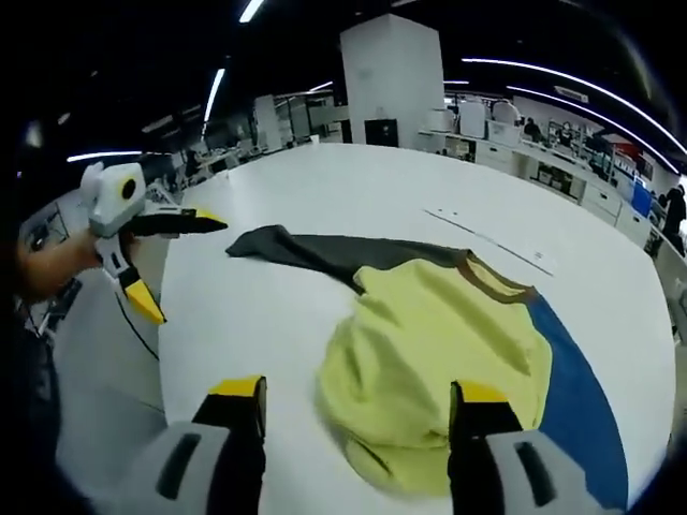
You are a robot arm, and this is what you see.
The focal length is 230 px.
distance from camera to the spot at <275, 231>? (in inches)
approx. 17.1 inches

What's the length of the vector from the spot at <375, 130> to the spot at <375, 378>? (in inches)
approx. 109.7 inches

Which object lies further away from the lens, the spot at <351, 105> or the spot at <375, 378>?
the spot at <351, 105>

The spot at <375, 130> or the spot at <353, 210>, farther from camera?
the spot at <375, 130>

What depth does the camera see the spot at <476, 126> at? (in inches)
approx. 63.2 inches

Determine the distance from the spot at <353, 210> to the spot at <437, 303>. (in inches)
approx. 11.9 inches

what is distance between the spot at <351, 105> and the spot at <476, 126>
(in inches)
approx. 67.6 inches

